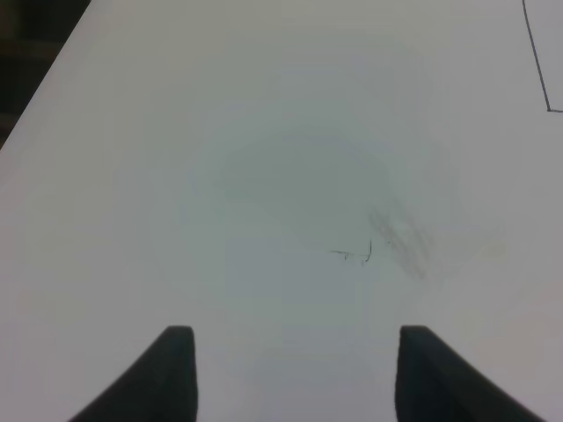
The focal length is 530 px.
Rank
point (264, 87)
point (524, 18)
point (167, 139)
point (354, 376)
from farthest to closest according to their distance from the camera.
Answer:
point (524, 18) → point (264, 87) → point (167, 139) → point (354, 376)

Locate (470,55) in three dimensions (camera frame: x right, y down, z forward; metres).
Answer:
(0.176, -0.151, 0.514)

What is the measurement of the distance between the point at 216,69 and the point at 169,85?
4.6 cm

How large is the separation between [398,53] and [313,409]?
1.115 ft

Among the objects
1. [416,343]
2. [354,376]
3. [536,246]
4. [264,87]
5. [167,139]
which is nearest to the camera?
[416,343]

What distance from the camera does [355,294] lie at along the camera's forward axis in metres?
0.376

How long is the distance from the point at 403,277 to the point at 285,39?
10.46 inches

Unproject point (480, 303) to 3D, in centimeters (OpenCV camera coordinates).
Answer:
(13.6, 6.3, 37.6)

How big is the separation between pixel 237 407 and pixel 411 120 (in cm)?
27.9

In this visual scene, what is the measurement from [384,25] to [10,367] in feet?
1.437

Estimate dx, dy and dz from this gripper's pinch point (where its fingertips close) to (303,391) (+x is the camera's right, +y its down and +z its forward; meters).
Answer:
(0.007, 0.082, 0.215)

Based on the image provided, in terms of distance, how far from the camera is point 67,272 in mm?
377

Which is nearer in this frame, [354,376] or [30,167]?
[354,376]

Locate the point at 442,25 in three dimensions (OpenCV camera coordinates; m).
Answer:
(0.156, -0.189, 0.537)

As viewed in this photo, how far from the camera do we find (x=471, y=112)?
0.474 m

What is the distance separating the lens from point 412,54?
512 mm

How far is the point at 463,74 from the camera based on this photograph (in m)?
0.500

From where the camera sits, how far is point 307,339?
35.7cm

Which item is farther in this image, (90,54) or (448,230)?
(90,54)

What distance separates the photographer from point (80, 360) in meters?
0.344

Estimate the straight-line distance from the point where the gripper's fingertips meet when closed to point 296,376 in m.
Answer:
0.232

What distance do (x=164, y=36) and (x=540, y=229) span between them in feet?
1.224

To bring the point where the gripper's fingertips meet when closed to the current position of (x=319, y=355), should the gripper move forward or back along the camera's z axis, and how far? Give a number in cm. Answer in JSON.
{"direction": "forward", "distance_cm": 22.8}

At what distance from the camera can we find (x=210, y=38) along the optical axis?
51.3 cm

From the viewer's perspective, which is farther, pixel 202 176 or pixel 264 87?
pixel 264 87

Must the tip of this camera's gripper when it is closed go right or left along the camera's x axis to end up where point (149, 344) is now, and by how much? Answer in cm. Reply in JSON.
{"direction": "left", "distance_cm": 9.3}

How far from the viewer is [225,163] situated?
17.06 inches
